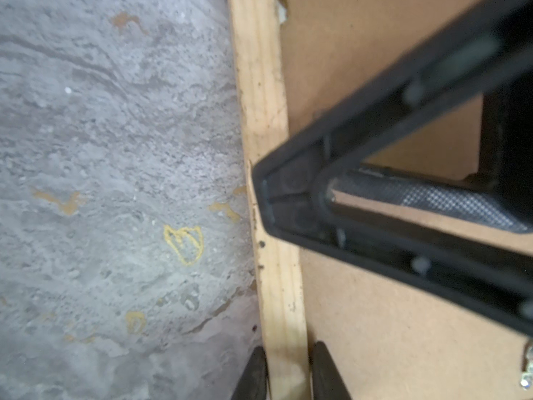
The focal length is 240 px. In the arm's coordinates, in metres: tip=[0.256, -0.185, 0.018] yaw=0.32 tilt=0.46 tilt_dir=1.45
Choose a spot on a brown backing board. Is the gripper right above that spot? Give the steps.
Brown backing board: pixel (427, 361)
Where the gripper would land: (287, 359)
Gap right in the image ~ 0.071 m
Gap up in the image ~ -0.014 m
Image right, in the arm's axes = (cos(yaw), sin(yaw)) = (cos(0.32), sin(0.32)) = (0.949, 0.315)
Image up, in the arm's axes = (-sin(yaw), cos(yaw)) = (-0.315, 0.949)
Move = gap right * image right + gap up * image up = 0.071 * (0.949, 0.315) + (-0.014) * (-0.315, 0.949) = (0.072, 0.009) m
Target = tip + move = (0.256, -0.185) + (0.072, 0.009) = (0.328, -0.176) m
Length of the move = sqrt(0.072**2 + 0.009**2) = 0.073 m
Lined up (within 0.02 m)? 0.073 >= 0.02, so no
